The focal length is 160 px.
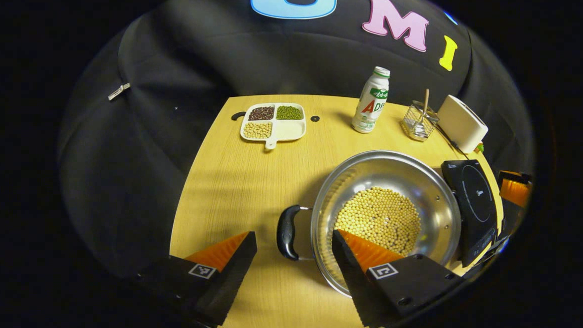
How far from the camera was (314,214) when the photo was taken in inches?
7.47

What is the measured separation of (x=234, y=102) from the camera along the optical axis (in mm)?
486

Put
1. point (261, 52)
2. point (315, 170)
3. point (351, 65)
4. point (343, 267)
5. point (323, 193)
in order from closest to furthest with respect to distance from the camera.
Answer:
1. point (343, 267)
2. point (323, 193)
3. point (315, 170)
4. point (261, 52)
5. point (351, 65)

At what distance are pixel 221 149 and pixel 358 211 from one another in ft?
1.057

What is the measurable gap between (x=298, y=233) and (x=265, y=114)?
0.340 meters

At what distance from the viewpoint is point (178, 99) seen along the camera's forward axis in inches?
17.76

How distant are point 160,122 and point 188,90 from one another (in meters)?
0.185

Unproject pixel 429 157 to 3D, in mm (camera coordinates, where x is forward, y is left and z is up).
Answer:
(329, -390, 19)

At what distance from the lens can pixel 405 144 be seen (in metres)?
0.365

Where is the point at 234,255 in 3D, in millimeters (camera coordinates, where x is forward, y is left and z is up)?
(95, 42, -78)

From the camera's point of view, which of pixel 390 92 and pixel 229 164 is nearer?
pixel 229 164

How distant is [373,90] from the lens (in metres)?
0.285

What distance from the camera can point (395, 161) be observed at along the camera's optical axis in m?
0.244

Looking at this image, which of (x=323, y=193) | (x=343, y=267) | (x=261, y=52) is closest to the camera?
(x=343, y=267)

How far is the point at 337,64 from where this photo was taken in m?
0.476

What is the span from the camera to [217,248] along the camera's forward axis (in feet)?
0.337

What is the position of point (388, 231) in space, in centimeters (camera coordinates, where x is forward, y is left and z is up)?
(22.1, -17.1, -13.6)

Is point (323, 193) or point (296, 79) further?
point (296, 79)

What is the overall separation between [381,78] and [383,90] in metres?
0.032

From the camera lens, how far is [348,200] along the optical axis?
265 mm

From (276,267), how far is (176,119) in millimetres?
672

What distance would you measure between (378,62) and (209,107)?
2.314 feet

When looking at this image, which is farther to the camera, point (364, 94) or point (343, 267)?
point (364, 94)
